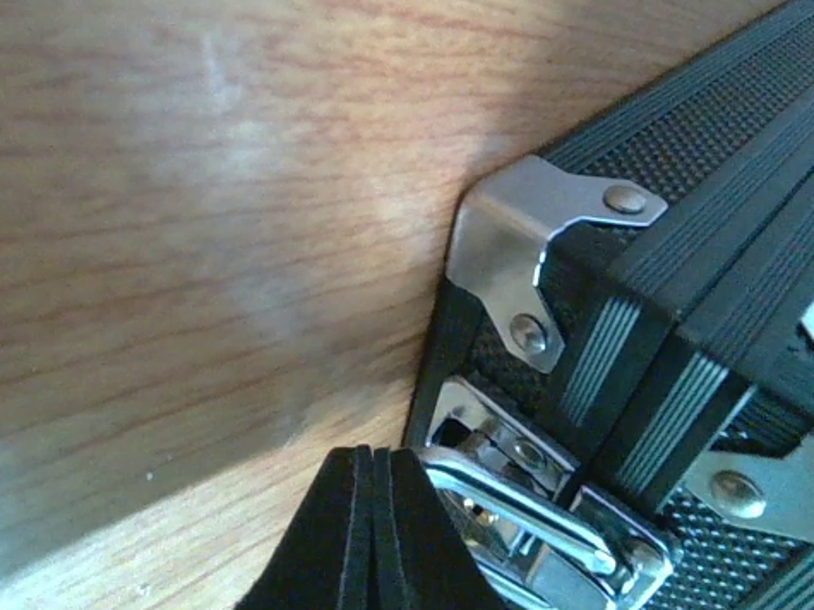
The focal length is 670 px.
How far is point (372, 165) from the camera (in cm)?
7.5
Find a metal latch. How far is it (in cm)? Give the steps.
Location: (583, 562)
Opposite edges: (426, 438), (637, 607)
Span in pixels = sqrt((637 - 426)^2 + (607 - 438)^2) = 270 px
Actual span: about 4.1 cm
Distance from the camera = focal length * actual span / span in pixels = 670 * 4.1 / 270 = 10.2 cm
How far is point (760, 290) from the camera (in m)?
0.085
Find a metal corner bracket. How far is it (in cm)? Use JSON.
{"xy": [521, 206], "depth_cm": 9.2}
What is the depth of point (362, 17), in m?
0.061
